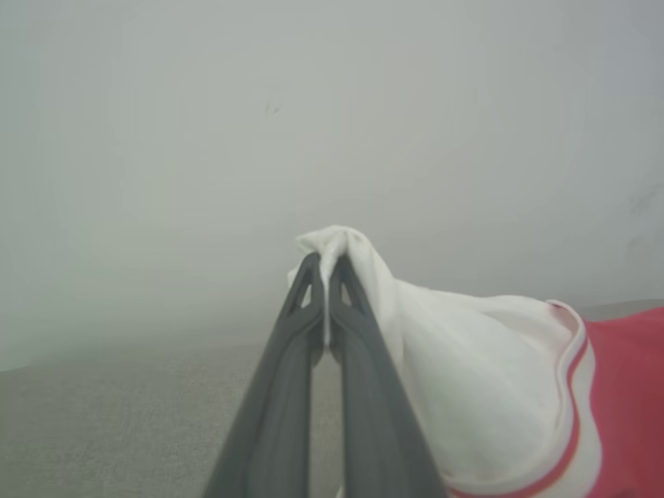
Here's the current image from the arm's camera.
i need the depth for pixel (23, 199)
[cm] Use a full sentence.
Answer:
Pixel (23, 199) is at a depth of 47.8 cm.
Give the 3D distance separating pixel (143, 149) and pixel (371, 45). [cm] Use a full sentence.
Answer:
Taking depth into account, pixel (143, 149) and pixel (371, 45) are 34.4 cm apart.
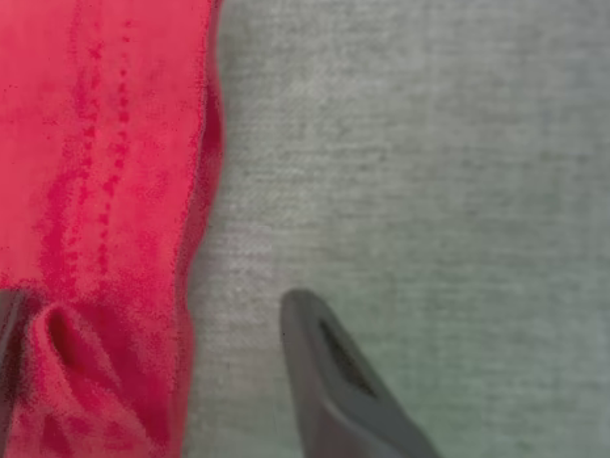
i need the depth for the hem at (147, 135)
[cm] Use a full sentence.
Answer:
The hem at (147, 135) is at a depth of 10.4 cm.
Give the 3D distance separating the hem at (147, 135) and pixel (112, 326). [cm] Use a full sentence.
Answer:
Taking depth into account, the hem at (147, 135) and pixel (112, 326) are 3.3 cm apart.
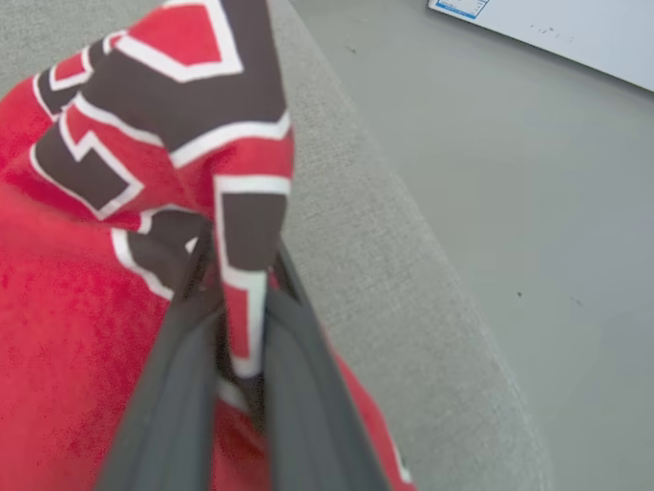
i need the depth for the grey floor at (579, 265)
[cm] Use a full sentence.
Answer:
The grey floor at (579, 265) is at a depth of 66.5 cm.
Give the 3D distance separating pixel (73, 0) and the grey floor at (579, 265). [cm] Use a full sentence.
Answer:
Taking depth into account, pixel (73, 0) and the grey floor at (579, 265) are 65.1 cm apart.
